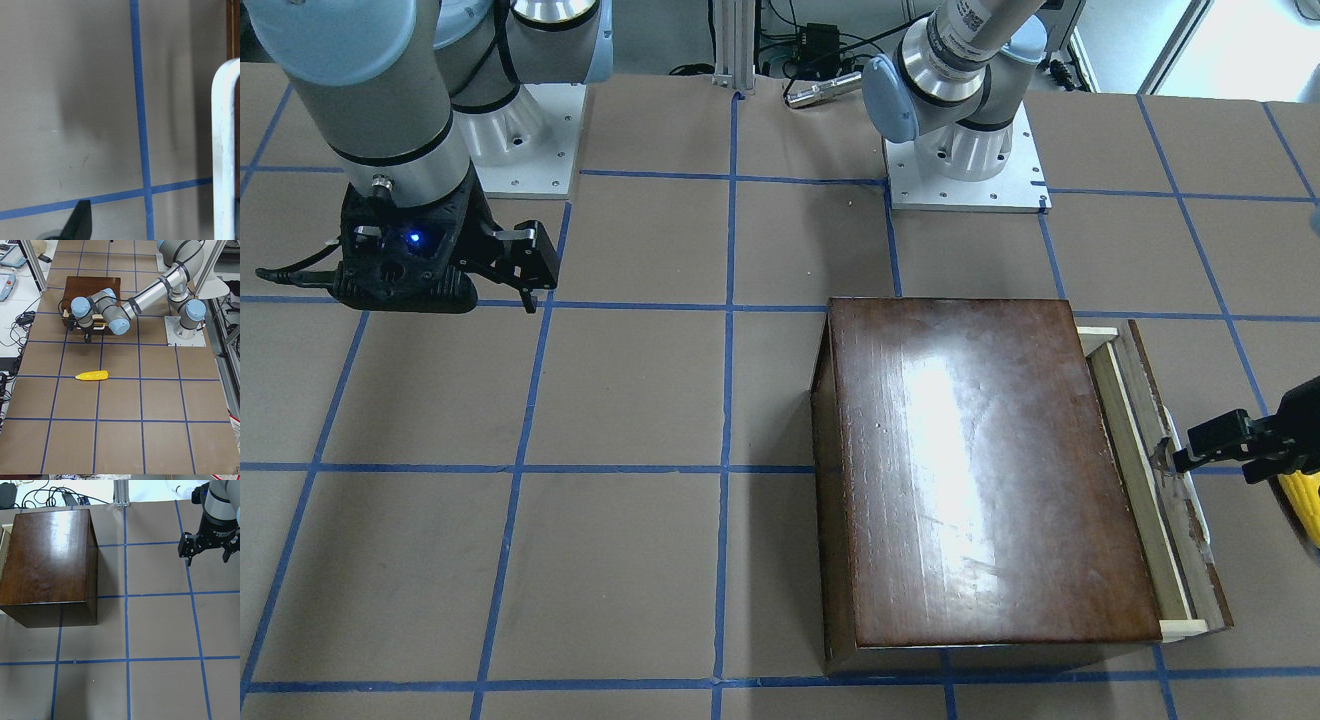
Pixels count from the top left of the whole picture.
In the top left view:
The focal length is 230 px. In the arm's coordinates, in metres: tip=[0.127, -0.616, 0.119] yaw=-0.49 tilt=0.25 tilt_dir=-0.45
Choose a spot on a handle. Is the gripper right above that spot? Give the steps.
Handle: at (223, 150)
Spot straight below the gripper: (127, 157)
Offset right in the image ~ 0.034 m
Offset up in the image ~ 0.041 m
Image right, in the arm's axes = (cos(yaw), sin(yaw)) = (cos(-0.49), sin(-0.49)) = (0.882, -0.471)
Image up, in the arm's axes = (-sin(yaw), cos(yaw)) = (0.471, 0.882)
Move = offset right * image right + offset up * image up = 0.034 * (0.882, -0.471) + 0.041 * (0.471, 0.882) = (0.049, 0.020) m
New position = tip + move = (0.127, -0.616) + (0.049, 0.020) = (0.176, -0.596) m
Length of the move = sqrt(0.049**2 + 0.020**2) = 0.053 m
Lined up (within 0.02 m)? 0.053 >= 0.02, so no
